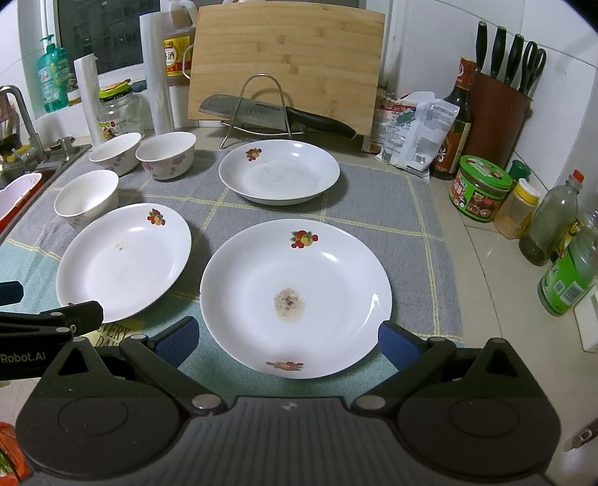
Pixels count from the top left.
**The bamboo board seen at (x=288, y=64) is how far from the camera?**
41.1cm

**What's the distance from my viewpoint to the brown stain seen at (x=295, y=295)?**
27.6cm

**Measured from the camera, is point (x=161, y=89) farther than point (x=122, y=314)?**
yep

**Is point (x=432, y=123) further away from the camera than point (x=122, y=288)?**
yep

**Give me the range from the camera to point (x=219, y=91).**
44.6cm

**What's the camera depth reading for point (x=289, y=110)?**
43.7cm

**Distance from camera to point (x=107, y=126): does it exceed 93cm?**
nope

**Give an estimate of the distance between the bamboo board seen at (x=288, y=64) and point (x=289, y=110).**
9.4cm

